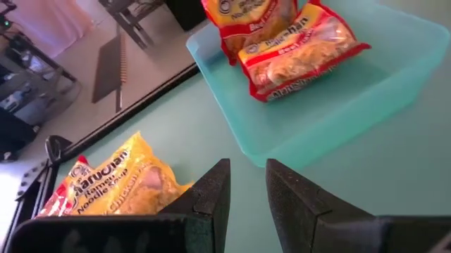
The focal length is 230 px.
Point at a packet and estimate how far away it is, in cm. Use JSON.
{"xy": [285, 60], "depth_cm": 26.4}
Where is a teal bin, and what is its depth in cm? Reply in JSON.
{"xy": [289, 129], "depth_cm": 25.8}
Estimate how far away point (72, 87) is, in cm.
310.6
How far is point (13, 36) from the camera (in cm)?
283.2
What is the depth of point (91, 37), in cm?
389.8
